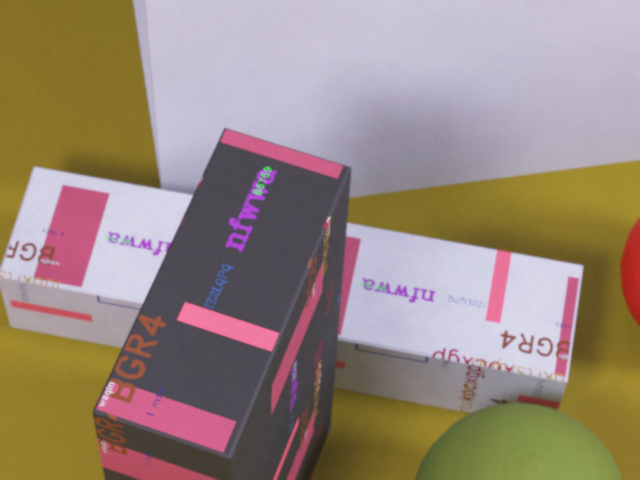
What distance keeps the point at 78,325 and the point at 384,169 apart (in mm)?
127

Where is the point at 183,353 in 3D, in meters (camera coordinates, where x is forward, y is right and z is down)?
(0.461, -0.035, 0.029)

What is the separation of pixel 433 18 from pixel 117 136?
15.6 cm

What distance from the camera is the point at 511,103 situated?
651 millimetres

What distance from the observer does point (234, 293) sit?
1.544 feet

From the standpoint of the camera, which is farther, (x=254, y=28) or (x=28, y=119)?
(x=28, y=119)

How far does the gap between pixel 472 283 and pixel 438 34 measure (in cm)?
8.7

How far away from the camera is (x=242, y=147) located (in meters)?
0.494

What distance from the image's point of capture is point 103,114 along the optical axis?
703 mm

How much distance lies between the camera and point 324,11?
23.05 inches

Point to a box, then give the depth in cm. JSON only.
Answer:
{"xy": [236, 327], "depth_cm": 46.6}

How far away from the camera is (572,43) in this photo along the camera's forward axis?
0.625 m

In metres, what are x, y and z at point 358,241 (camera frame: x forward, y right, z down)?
(0.633, 0.013, 0.001)

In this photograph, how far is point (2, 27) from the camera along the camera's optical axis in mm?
723

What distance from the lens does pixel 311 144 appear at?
65.1 centimetres

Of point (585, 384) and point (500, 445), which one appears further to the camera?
point (585, 384)

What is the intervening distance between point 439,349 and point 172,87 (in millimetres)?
126
